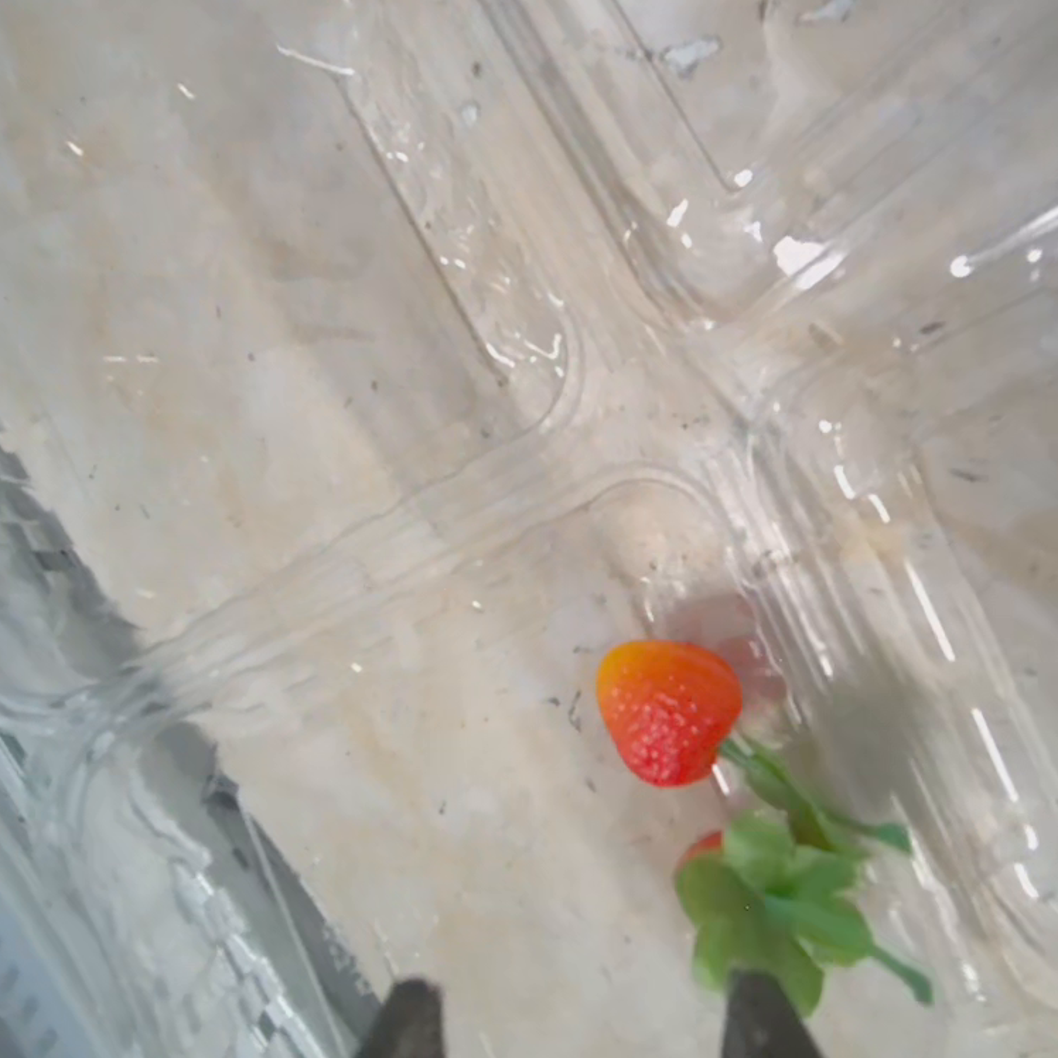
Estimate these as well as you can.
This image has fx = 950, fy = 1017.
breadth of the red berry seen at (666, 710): 1 inch
